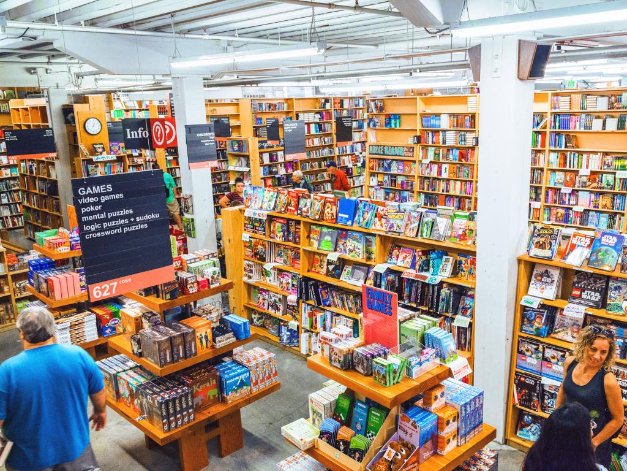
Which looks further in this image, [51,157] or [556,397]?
[51,157]

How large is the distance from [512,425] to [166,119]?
6.60 meters

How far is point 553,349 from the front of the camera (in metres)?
4.64

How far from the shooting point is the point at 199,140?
812 cm

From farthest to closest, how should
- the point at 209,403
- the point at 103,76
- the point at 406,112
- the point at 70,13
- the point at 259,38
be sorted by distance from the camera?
1. the point at 103,76
2. the point at 406,112
3. the point at 259,38
4. the point at 70,13
5. the point at 209,403

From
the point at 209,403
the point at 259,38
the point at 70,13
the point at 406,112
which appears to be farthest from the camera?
the point at 406,112

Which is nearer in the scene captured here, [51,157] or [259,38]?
[259,38]

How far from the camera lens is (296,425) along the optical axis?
3.63 m

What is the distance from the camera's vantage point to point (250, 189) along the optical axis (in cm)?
730

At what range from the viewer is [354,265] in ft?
20.0

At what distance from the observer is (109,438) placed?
5.21 metres

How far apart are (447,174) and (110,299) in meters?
7.13

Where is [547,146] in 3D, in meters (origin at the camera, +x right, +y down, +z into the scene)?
(4.22, -1.59, 9.40)

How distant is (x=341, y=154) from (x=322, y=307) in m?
9.11

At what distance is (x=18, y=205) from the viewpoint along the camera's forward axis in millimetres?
13828

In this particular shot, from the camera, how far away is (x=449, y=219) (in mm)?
5250

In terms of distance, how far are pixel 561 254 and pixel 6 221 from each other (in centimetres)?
1370

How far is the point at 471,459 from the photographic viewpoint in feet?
11.6

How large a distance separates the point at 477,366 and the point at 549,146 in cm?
585

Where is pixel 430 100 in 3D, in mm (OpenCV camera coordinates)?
(2481, -2844, 11047)

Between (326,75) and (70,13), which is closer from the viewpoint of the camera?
(70,13)

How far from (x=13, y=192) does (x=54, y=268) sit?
8749 mm

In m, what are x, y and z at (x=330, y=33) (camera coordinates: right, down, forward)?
(0.36, -4.11, 10.62)
